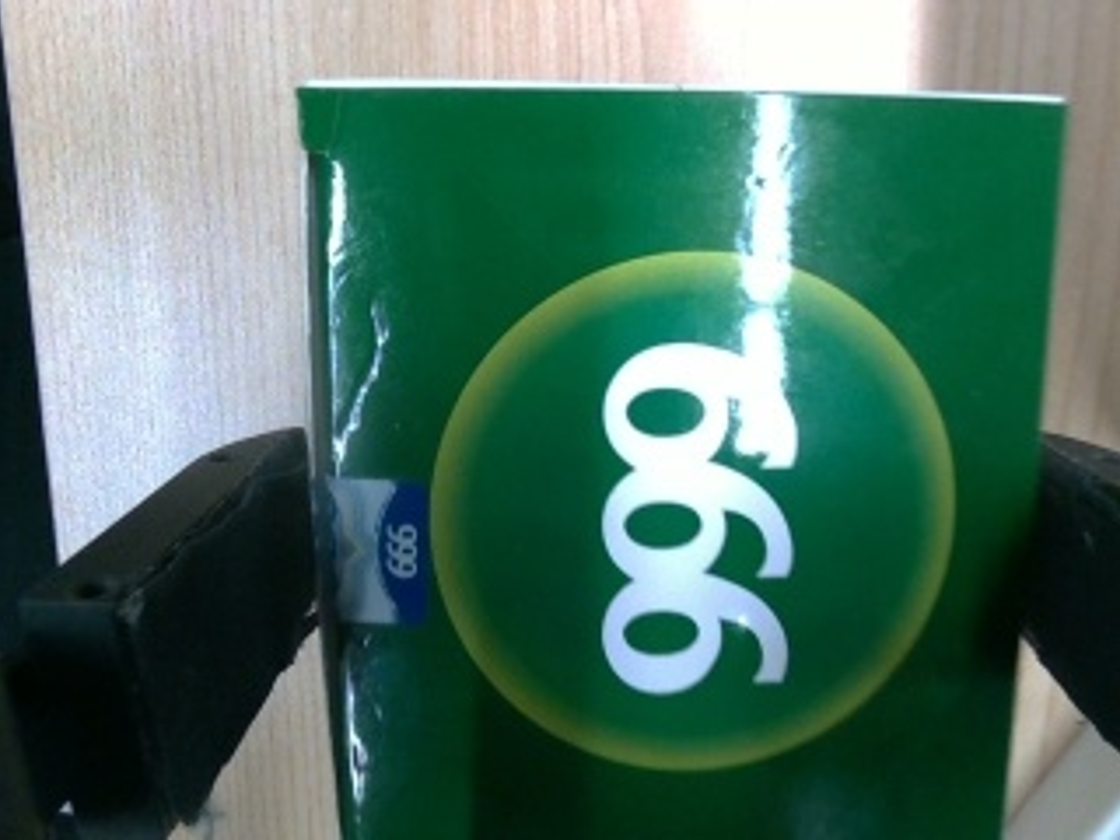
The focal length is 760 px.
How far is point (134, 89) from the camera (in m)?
0.138
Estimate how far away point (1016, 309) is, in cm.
7.7
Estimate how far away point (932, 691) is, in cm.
8.2
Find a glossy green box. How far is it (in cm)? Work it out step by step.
Position in the image: (680, 299)
Opposite edges: (320, 460), (1034, 460)
Size in the image = 1034 - 320 = 714 px
True size ~ 7.3 cm
Distance = focal length * true size / size in the image = 760 * 7.3 / 714 = 7.8 cm
